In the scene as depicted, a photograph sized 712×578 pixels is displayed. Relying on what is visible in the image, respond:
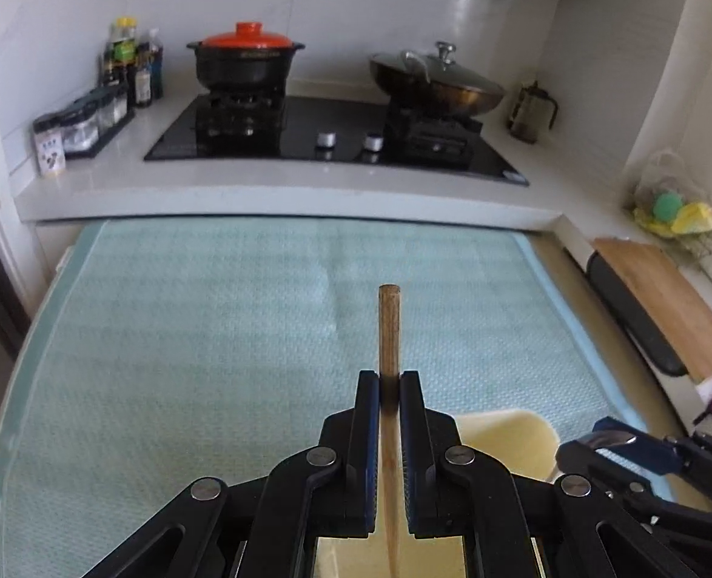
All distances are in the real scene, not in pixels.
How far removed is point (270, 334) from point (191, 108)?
2.160ft

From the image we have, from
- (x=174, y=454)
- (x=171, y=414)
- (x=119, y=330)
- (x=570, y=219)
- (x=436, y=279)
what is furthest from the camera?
(x=570, y=219)

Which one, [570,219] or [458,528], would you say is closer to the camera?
[458,528]

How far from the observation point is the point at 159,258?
18.46 inches

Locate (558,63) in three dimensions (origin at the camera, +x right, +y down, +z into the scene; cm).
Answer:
(59.2, -67.9, 85.0)

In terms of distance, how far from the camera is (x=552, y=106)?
0.888 metres

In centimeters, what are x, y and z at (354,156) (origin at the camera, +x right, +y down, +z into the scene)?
(-0.5, -23.8, 64.7)

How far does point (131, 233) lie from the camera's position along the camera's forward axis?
496 mm

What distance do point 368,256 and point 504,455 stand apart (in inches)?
14.06

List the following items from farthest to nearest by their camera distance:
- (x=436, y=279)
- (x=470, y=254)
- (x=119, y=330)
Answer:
1. (x=470, y=254)
2. (x=436, y=279)
3. (x=119, y=330)

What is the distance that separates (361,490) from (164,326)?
1.276ft

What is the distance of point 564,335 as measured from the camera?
48.1cm

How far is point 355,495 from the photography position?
7.5cm

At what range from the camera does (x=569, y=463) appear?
0.145 meters

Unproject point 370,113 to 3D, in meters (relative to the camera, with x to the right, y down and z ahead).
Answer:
(0.032, -0.441, 0.870)

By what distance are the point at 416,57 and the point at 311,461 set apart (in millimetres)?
546

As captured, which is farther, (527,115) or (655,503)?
(527,115)

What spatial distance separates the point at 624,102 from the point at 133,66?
1.215m

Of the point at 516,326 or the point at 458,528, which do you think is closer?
the point at 458,528

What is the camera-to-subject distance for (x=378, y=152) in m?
0.683

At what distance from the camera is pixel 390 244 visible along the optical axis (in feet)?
1.844

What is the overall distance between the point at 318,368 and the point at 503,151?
0.752m

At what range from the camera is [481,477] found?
7.2 cm
